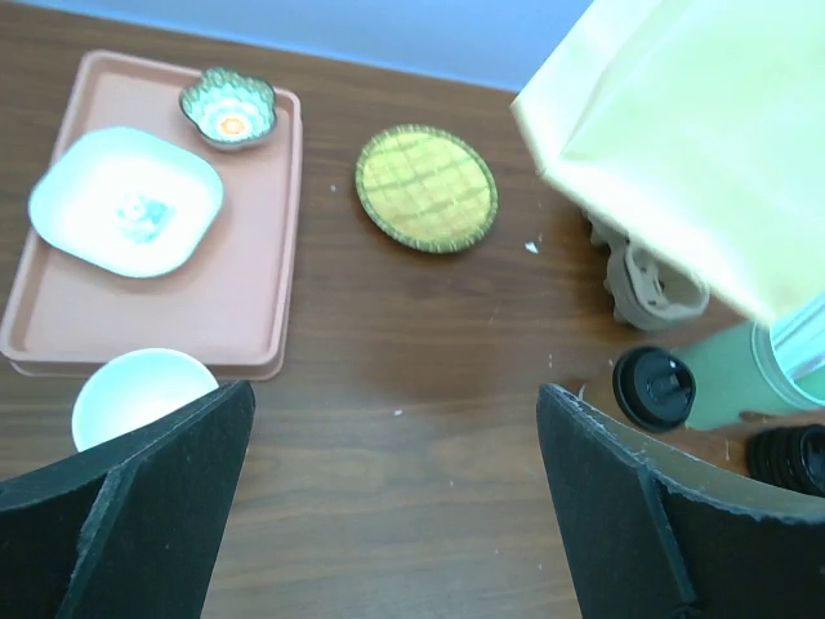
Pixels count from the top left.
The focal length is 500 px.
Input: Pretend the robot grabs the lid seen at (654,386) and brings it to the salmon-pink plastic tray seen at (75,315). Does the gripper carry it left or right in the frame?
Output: left
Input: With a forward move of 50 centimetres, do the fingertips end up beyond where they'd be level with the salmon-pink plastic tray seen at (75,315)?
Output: yes
